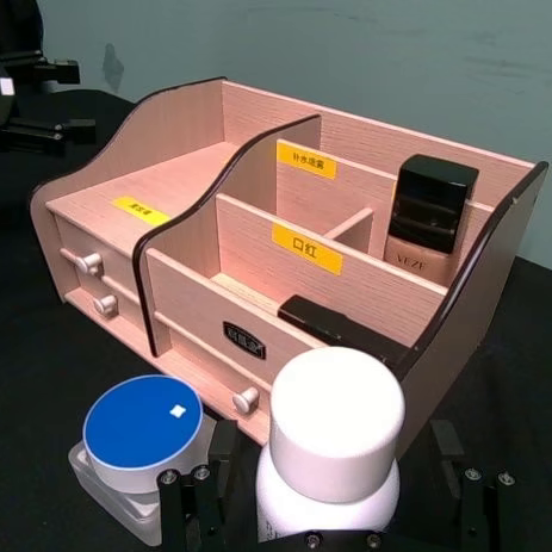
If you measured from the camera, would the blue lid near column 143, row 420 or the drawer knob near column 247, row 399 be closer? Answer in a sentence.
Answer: Between the blue lid near column 143, row 420 and the drawer knob near column 247, row 399, the one closer to the camera is the blue lid.
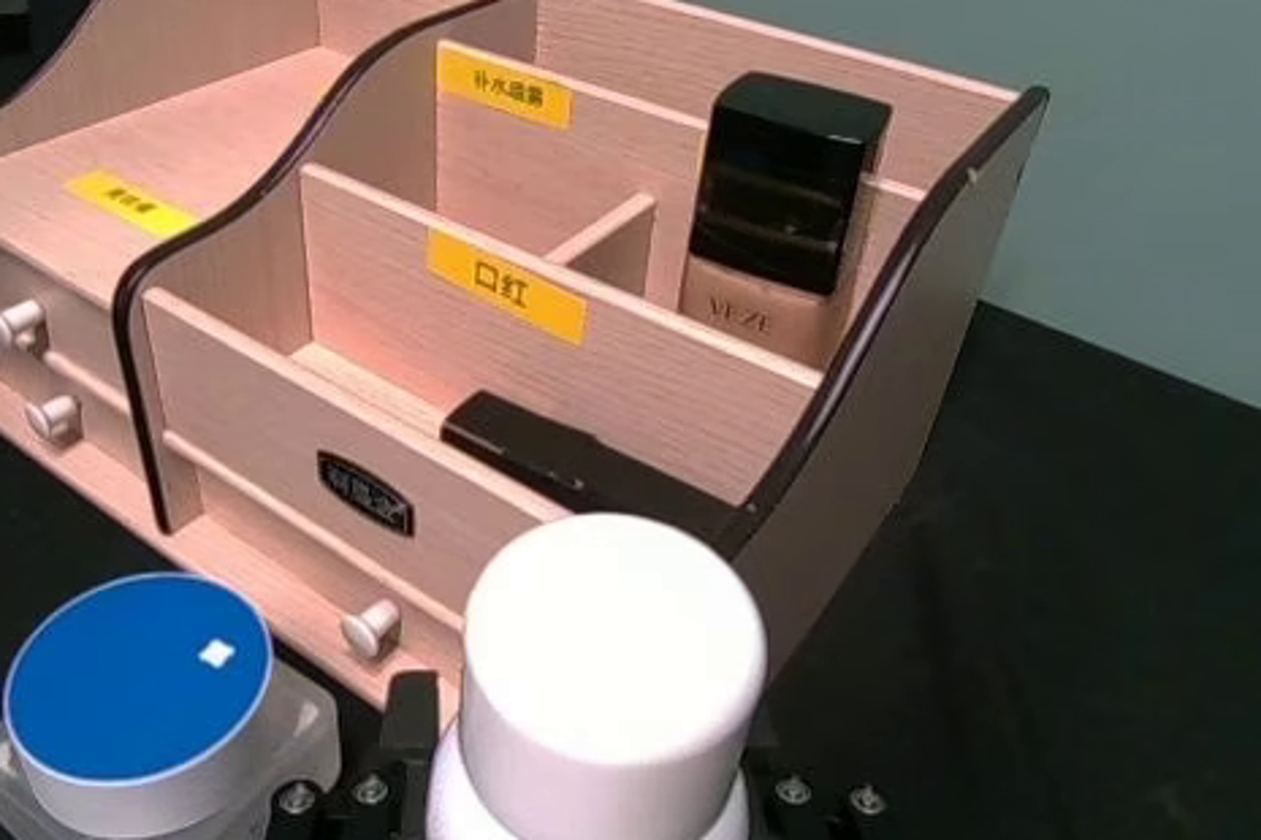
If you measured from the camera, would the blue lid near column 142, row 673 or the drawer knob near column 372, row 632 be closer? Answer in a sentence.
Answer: Between the blue lid near column 142, row 673 and the drawer knob near column 372, row 632, the one closer to the camera is the blue lid.
